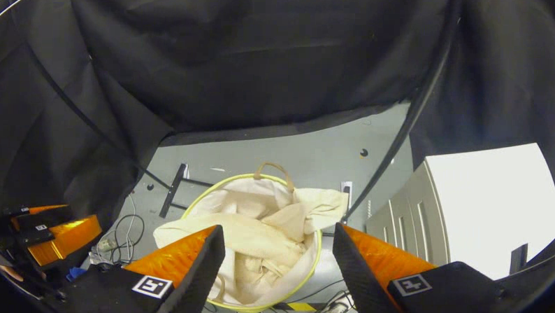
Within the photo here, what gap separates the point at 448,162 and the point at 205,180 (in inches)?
43.92

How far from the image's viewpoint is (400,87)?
108.6cm

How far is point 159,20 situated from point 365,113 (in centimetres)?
122.6

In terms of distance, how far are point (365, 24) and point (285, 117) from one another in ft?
2.288

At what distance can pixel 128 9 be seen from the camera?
0.544 meters

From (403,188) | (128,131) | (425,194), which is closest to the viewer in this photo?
(425,194)

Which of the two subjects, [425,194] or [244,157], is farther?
[244,157]

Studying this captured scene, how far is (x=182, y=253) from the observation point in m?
0.106

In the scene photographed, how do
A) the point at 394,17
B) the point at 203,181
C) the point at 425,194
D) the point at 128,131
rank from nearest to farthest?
the point at 425,194, the point at 394,17, the point at 128,131, the point at 203,181

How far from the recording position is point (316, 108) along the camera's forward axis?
1174 millimetres

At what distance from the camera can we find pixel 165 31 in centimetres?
67.2

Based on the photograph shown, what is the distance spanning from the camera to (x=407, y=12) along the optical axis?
0.633m

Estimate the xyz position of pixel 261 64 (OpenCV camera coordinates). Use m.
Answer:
(-0.068, -0.440, 0.877)

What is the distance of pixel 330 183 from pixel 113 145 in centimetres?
113.6

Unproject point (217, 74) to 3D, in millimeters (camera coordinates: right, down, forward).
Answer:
(-269, -403, 897)

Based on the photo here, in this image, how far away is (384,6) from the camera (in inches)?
24.56

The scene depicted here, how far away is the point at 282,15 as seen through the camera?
2.217ft

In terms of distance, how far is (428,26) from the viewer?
2.196 ft

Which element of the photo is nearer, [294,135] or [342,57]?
[342,57]

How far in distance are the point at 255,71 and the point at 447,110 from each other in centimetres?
100.8

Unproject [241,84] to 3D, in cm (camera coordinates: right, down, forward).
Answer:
(-16.7, -37.2, 96.6)

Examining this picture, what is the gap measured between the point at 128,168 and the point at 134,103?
0.472 meters

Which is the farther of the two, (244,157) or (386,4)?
(244,157)
